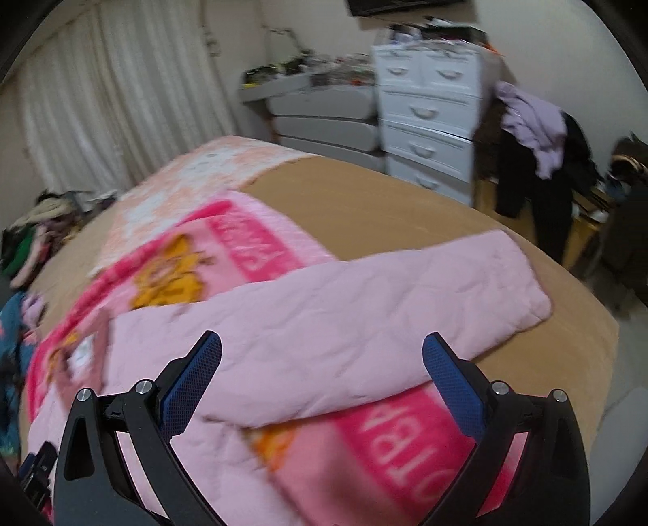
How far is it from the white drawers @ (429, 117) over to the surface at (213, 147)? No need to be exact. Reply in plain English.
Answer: My estimate is 1073 mm.
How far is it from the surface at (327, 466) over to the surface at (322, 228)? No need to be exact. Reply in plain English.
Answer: My estimate is 334 mm.
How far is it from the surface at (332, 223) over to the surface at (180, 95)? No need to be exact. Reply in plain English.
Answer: My estimate is 2444 mm.
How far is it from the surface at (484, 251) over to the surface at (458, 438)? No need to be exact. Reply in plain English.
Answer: My estimate is 225 mm.
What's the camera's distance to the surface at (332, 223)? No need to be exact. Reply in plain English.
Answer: Depth: 406 mm.
